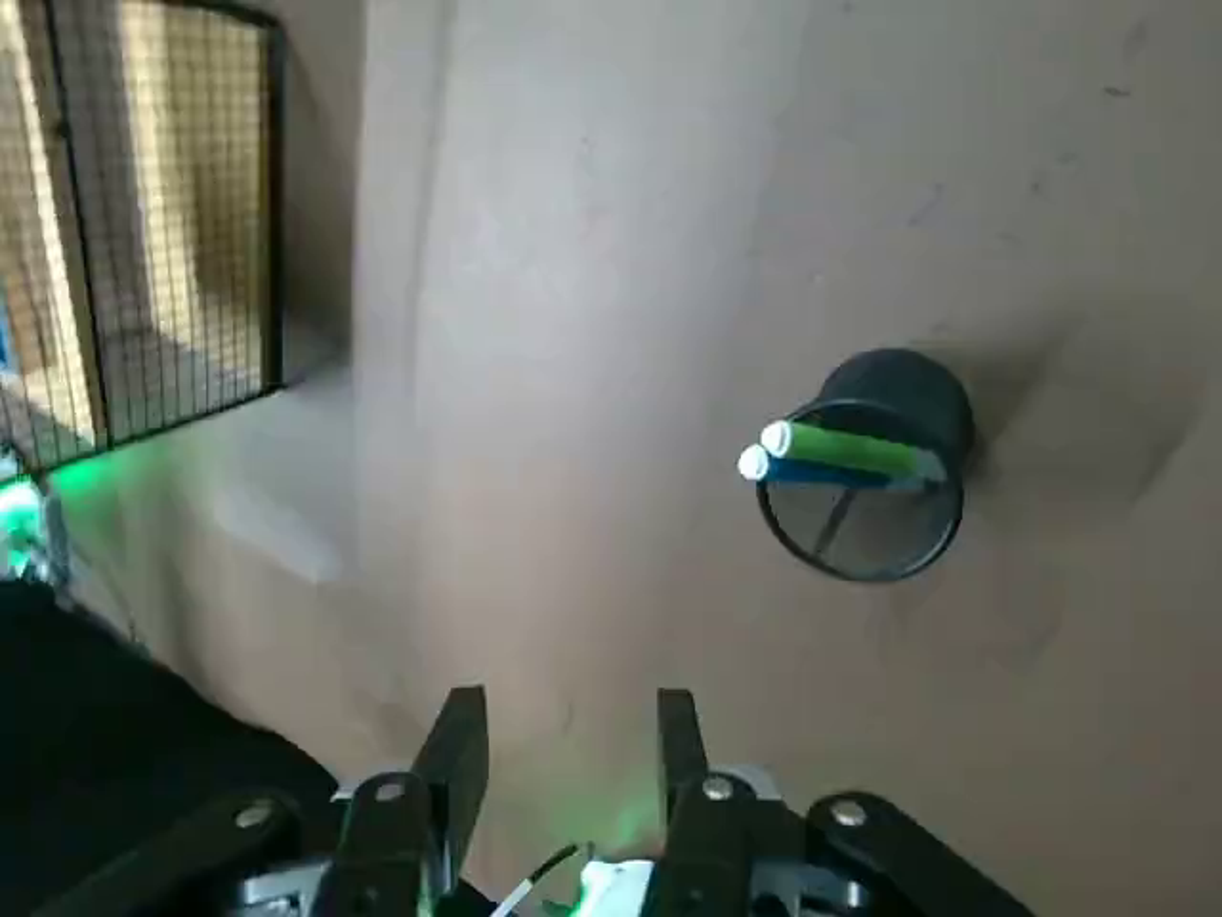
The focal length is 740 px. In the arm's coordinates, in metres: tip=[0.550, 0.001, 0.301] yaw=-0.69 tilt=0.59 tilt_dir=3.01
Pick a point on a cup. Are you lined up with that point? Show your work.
Cup: pixel (917, 402)
Spot straight below the gripper: (842, 405)
Error right in the image ≈ 0.028 m
Error up in the image ≈ -0.001 m
Image right, in the arm's axes = (cos(yaw), sin(yaw)) = (cos(-0.69), sin(-0.69)) = (0.771, -0.637)
Image up, in the arm's axes = (-sin(yaw), cos(yaw)) = (0.637, 0.771)
Move = error right × image right + error up × image up = 0.028 × (0.771, -0.637) + (-0.001) × (0.637, 0.771) = (0.021, -0.019) m
New position = tip + move = (0.550, 0.001) + (0.021, -0.019) = (0.571, -0.018) m
Distance to move = √(0.021² + (-0.019)²) = 0.028 m
Lined up (within 0.02 m)? 0.028 ≥ 0.02, so no
